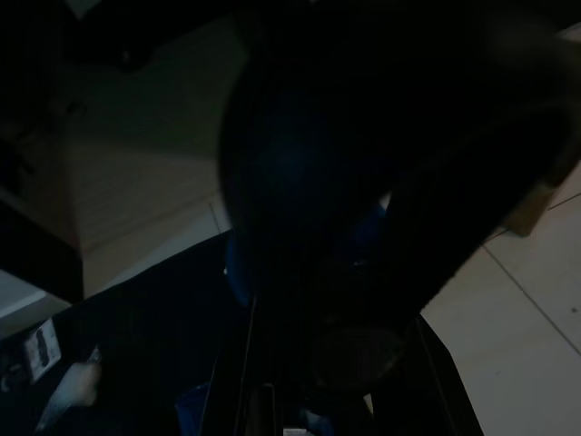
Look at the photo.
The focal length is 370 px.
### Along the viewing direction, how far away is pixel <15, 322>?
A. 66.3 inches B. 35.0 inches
B

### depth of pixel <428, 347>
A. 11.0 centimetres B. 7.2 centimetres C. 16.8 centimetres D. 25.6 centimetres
B

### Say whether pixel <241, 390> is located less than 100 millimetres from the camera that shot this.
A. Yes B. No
A

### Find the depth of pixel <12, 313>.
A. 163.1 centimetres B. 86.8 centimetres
B

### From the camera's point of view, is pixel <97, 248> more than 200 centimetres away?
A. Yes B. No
B

